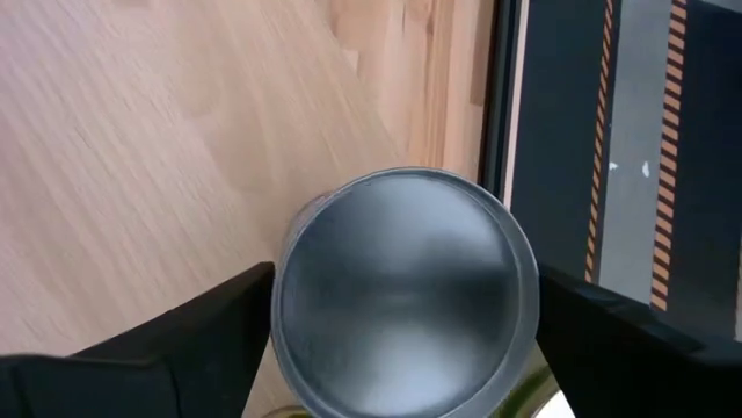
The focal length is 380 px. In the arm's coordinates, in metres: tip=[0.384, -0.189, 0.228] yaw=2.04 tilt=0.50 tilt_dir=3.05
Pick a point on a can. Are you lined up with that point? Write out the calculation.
Can: at (406, 289)
Where the gripper would land: (404, 274)
Error right in the image: about 0.001 m
Error up in the image: about -0.005 m
Image right, in the arm's axes = (cos(yaw), sin(yaw)) = (cos(2.04), sin(2.04)) = (-0.452, 0.892)
Image up, in the arm's axes = (-sin(yaw), cos(yaw)) = (-0.892, -0.452)
Move = error right * image right + error up * image up = 0.001 * (-0.452, 0.892) + (-0.005) * (-0.892, -0.452) = (0.004, 0.003) m
Target = tip + move = (0.384, -0.189) + (0.004, 0.003) = (0.388, -0.186) m
Distance to move = sqrt(0.004^2 + 0.003^2) = 0.005 m
Lined up (within 0.02 m)? 0.005 < 0.02, so yes
